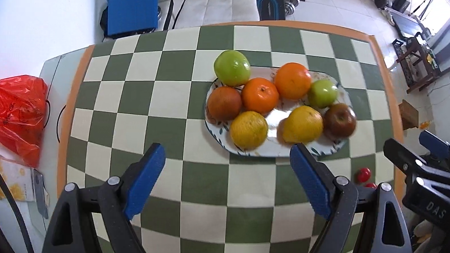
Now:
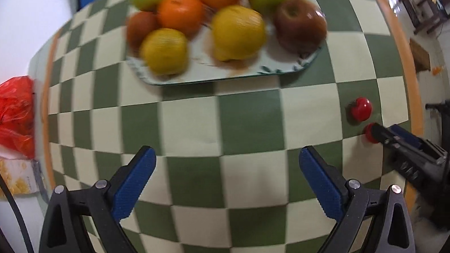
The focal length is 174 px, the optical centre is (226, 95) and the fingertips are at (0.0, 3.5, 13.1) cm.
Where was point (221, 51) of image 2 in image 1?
[292, 137]
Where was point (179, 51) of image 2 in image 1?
[264, 134]
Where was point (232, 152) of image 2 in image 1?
[280, 204]
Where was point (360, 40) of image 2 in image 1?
[369, 126]
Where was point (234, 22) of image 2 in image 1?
[308, 121]
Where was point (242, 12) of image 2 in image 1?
[312, 114]
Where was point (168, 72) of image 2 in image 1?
[250, 147]
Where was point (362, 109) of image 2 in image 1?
[364, 176]
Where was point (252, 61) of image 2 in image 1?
[305, 143]
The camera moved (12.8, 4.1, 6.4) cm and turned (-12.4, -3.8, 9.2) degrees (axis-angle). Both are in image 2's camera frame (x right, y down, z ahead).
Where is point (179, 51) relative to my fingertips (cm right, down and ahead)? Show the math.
Match in image 1: (264, 134)
Lens distortion: small
Corrected for the turn = (264, 134) rotated by (12.4, 3.8, -9.2) degrees = (278, 89)
Disparity in x = 278 − 179 = 99 px
Pixels from centre = 278 − 226 = 52 px
Depth = (focal length × move right − pixels from centre × move ahead) ÷ disparity = (174 × 12.8 − 52 × 6.4) ÷ 99 = (2227.2 − 332.8) ÷ 99 = 1894.4 ÷ 99 = 19.1 cm
Right of the camera ≈ -5.5 cm
Down from the camera ≈ -5.1 cm
Offset = (right, down, depth) − fingertips = (-5.5, -5.1, 19.1) − (0.0, 3.5, 13.1) = (-5.5, -8.6, 6.0) cm
Between the fingers? no
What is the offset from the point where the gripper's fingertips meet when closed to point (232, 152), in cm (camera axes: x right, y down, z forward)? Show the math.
Match in image 1: (280, 204)
Lens distortion: too large to triangulate
Depth ≈ 20.5 cm
Right of the camera ≈ 0.8 cm
Down from the camera ≈ 7.0 cm
Offset = (right, down, depth) − fingertips = (0.8, 7.0, 20.5) − (0.0, 3.5, 13.1) = (0.8, 3.5, 7.4) cm
Between the fingers? no
